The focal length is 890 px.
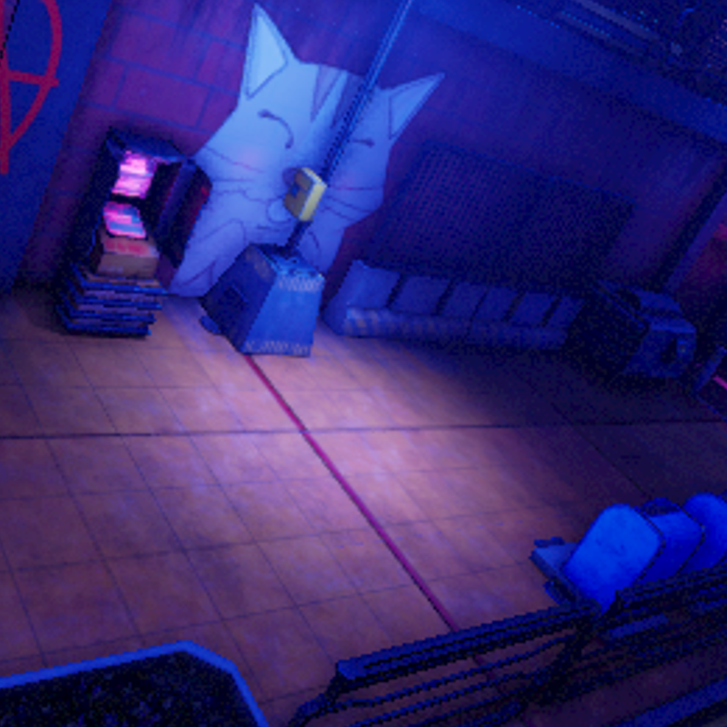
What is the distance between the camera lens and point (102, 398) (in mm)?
8360

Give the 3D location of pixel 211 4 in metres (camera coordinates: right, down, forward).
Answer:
(-1.54, -3.63, 8.65)

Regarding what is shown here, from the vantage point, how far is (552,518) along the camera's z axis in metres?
10.4

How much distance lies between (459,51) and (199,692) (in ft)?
27.3

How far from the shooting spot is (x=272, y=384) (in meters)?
10.0

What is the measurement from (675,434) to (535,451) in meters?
3.95

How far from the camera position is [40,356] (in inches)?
333

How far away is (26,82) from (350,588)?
5.33 m

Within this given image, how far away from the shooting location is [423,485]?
9726 mm

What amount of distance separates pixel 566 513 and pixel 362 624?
3995 mm

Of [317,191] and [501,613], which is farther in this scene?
[317,191]

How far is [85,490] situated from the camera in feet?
23.8

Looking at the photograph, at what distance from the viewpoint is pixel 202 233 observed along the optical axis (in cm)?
1040

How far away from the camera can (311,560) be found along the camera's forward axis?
7.84 m

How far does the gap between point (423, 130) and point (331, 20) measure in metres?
2.26

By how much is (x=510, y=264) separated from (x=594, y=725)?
721 centimetres

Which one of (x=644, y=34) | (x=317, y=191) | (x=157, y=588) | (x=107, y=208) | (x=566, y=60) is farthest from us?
(x=644, y=34)

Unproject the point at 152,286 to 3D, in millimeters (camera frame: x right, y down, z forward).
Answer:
(-2222, -834, 9250)

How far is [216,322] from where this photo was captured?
10529 mm

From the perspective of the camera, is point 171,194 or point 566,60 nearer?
point 171,194

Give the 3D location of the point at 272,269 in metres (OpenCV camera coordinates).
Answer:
(-1.05, -1.11, 10.15)

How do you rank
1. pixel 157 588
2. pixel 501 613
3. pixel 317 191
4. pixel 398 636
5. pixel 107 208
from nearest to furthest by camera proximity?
pixel 157 588
pixel 398 636
pixel 501 613
pixel 107 208
pixel 317 191

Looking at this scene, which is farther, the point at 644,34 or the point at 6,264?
the point at 644,34
